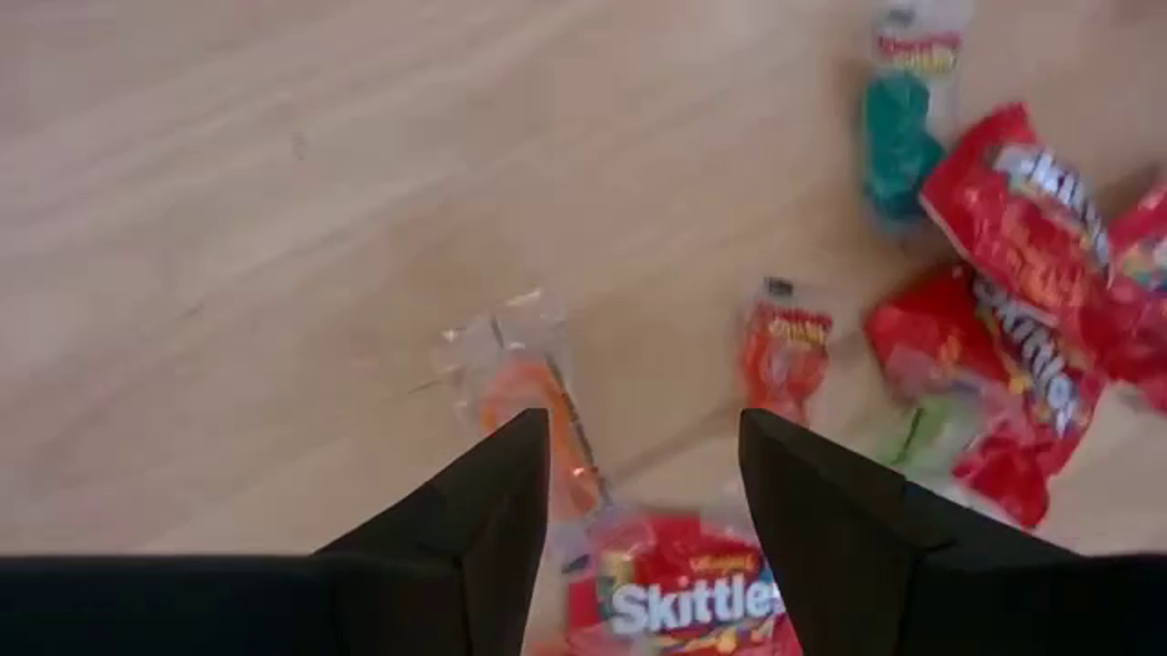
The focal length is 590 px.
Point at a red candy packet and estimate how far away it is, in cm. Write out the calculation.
Position in the image: (1007, 199)
Endpoints: (960, 140), (1089, 298)
Size in the image = √((1089 − 960)² + (298 − 140)²) = 204 px
True size ≈ 6.3 cm
Distance = focal length × true size / size in the image = 590 × 6.3 / 204 = 18.2 cm
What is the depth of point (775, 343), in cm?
18.1
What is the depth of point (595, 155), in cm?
16.2
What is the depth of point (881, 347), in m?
0.188
